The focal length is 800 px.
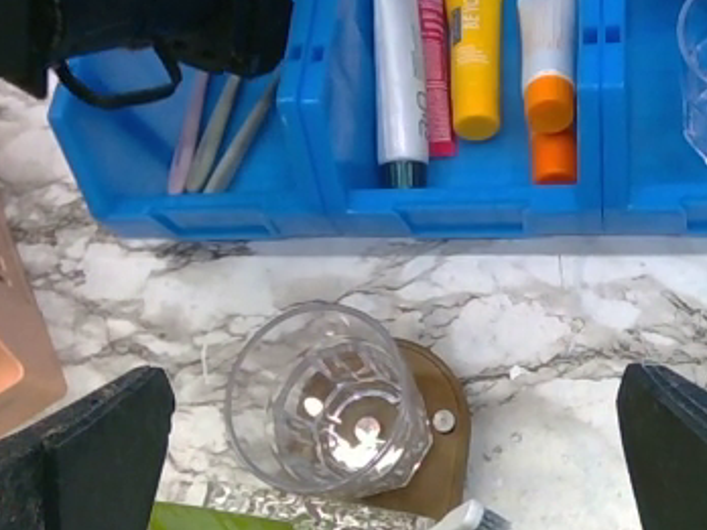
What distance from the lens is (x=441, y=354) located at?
18.06 inches

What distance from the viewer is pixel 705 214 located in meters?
0.400

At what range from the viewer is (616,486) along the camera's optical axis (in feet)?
1.317

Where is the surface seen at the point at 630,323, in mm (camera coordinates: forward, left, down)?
(432, -154, 33)

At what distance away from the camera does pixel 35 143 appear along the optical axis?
2.039 feet

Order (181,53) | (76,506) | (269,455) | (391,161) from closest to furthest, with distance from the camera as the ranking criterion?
(76,506) → (269,455) → (181,53) → (391,161)

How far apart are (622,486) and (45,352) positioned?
364 mm

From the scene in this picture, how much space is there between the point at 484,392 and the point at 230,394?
15.3 cm

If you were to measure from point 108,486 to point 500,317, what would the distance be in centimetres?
35.5

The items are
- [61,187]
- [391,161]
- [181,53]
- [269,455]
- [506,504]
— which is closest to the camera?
[269,455]

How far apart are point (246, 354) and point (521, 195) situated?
166 mm

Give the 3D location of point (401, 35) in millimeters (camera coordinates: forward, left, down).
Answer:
(489, -30, -139)

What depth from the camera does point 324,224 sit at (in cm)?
46.6

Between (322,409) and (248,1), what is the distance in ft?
0.715

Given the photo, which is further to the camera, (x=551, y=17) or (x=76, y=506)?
(x=551, y=17)

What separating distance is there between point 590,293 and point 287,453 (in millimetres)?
192

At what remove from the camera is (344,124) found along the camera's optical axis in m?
0.445

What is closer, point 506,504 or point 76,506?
point 76,506

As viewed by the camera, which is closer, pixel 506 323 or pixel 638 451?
pixel 638 451

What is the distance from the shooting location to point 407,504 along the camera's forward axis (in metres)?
0.404

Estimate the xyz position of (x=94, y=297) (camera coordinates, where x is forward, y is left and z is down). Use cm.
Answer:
(54.9, 17.1, 2.2)

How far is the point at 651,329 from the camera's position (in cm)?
42.6

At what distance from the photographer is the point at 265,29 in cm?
45.0
